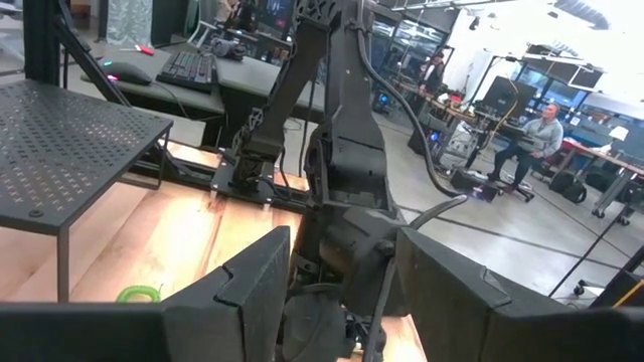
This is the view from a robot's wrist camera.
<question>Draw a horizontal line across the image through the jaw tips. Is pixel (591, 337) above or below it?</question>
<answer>Below</answer>
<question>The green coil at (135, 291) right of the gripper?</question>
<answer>No</answer>
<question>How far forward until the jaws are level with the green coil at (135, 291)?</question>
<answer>224 mm</answer>
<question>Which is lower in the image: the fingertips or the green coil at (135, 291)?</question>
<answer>The green coil at (135, 291)</answer>
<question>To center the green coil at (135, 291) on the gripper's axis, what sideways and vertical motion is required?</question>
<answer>234 mm left, 204 mm down</answer>
